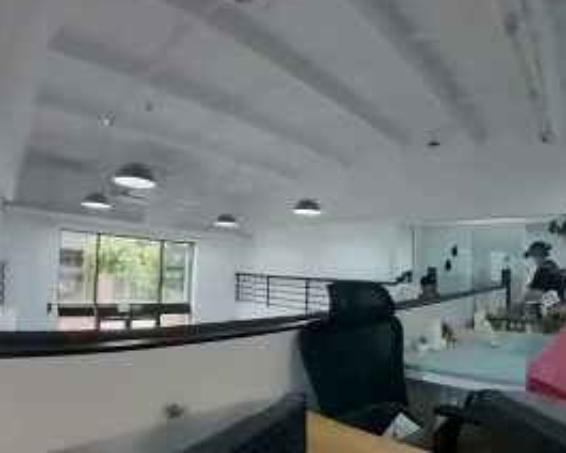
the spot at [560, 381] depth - 13.8 cm
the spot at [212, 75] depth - 427.6 cm
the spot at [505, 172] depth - 444.2 cm
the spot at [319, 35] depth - 339.3 cm
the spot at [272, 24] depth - 335.1 cm
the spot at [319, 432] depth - 79.5 cm
